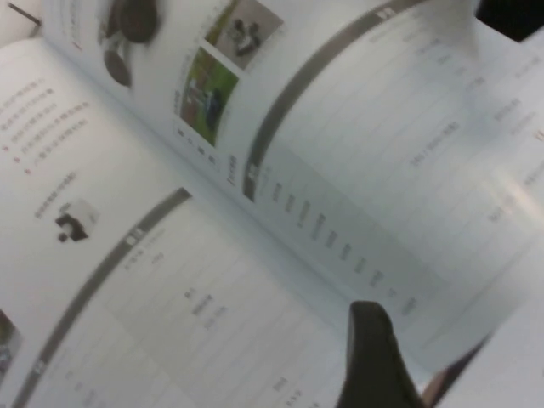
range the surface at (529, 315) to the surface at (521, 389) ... 32 millimeters.
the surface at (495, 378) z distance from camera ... 226 millimeters.
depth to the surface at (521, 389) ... 223 millimeters.
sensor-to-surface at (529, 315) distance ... 228 millimeters.
